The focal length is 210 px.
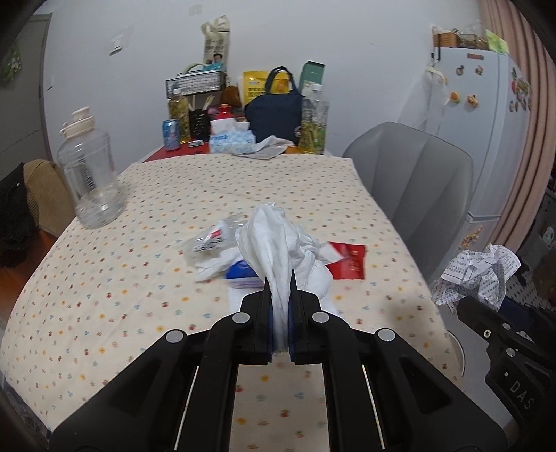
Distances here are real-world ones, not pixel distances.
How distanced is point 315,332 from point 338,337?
0.41 inches

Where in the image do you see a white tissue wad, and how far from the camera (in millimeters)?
(279, 250), 107 millimeters

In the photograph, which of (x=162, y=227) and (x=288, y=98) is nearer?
(x=162, y=227)

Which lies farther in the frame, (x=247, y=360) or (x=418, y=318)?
(x=418, y=318)

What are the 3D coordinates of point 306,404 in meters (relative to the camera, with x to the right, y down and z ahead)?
(0.024, 0.155, 0.133)

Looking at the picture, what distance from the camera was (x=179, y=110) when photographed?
68.3 cm

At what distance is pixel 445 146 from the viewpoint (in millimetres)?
482

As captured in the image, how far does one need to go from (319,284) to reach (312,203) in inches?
11.03

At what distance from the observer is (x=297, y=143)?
711 millimetres

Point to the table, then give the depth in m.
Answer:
(146, 264), 0.252 m

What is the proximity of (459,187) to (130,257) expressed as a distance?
731 mm

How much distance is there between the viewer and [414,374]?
0.044 meters

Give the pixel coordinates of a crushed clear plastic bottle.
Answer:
(208, 239)

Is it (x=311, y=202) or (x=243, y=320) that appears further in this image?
(x=311, y=202)

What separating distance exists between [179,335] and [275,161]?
0.548 meters

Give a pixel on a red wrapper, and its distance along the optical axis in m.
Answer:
[347,264], 0.257 m

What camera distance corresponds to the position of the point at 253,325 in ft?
0.241

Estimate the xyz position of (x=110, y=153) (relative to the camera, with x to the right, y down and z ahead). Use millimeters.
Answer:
(-321, -133, 302)

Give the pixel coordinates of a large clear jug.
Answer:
[88, 173]

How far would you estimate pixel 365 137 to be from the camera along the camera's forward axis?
66.5cm

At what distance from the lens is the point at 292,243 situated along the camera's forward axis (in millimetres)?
116

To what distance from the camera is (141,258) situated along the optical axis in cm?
25.9

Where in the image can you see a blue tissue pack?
(243, 274)
